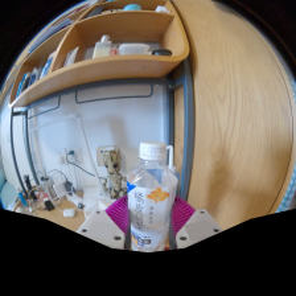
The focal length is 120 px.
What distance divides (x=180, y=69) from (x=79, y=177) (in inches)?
26.41

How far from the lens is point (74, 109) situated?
443mm

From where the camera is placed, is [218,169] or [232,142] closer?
[232,142]

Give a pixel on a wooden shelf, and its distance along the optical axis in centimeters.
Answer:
[99,66], 22.6 centimeters

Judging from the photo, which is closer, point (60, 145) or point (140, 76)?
point (140, 76)

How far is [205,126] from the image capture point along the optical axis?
0.285m

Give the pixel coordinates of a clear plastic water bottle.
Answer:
[151, 196]

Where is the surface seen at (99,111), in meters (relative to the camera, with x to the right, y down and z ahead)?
(-0.221, -0.161, 0.472)

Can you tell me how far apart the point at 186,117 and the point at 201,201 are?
0.878 feet

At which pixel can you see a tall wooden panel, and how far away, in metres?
(238,119), 0.169 metres

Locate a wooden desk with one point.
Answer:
[60, 218]

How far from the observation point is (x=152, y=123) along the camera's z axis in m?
0.527

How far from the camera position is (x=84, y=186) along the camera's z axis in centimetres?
52.9

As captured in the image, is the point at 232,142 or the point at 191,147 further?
the point at 191,147

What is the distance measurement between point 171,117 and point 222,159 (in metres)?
0.314

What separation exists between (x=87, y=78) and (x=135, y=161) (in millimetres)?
417

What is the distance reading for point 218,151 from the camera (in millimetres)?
240

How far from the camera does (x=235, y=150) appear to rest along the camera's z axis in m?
0.184

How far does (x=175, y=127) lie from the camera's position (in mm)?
499

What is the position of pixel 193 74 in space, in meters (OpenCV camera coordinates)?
(0.141, -0.229, 0.290)

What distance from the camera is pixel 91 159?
0.451m
